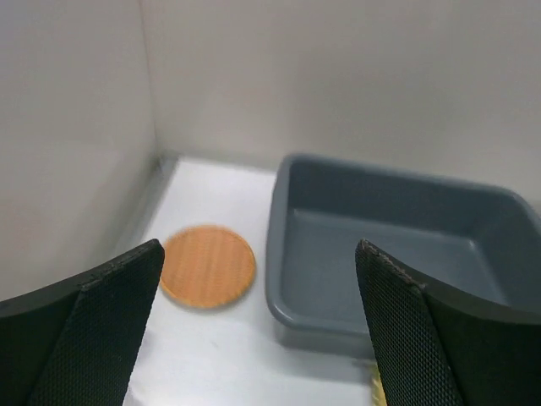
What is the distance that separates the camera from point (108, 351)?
0.099m

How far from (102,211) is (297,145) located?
447 millimetres

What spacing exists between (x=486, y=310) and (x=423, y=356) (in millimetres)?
20

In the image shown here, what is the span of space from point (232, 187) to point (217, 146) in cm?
11.2

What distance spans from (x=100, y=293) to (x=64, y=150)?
0.431 metres

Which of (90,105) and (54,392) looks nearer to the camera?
(54,392)

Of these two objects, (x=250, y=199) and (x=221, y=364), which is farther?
(x=250, y=199)

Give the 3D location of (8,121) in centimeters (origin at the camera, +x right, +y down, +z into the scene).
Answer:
(-27.4, -8.8, 34.3)

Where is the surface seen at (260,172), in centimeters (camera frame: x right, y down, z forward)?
(-2.5, -8.3, 83.7)

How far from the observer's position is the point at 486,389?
0.202ft

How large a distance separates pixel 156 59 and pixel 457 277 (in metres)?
0.755

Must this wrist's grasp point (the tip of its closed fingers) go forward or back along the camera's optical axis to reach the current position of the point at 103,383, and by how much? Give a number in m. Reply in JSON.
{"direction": "back", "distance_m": 0.053}

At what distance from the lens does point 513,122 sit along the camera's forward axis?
710 millimetres

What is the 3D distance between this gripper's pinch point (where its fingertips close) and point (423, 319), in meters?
0.082

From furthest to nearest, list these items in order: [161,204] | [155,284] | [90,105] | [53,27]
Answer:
[161,204], [90,105], [53,27], [155,284]

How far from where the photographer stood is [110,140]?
1.862 ft

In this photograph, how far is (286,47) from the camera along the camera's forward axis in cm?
63.3

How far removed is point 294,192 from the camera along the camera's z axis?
70.2 centimetres

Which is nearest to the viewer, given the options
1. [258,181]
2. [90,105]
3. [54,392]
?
[54,392]

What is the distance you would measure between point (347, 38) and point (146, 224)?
530 millimetres

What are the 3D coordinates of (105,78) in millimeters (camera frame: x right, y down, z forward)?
(-261, -202, 519)

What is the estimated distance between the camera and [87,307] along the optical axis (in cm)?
8.8

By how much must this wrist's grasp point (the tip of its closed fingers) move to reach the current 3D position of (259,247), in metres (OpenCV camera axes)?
(-0.017, 0.066, 0.520)

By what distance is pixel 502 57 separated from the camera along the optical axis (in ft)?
2.019

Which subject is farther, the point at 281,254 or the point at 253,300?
the point at 253,300

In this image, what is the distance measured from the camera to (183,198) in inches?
29.07

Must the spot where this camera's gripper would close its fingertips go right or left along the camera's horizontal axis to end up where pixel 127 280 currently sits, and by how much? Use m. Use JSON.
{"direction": "left", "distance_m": 0.042}
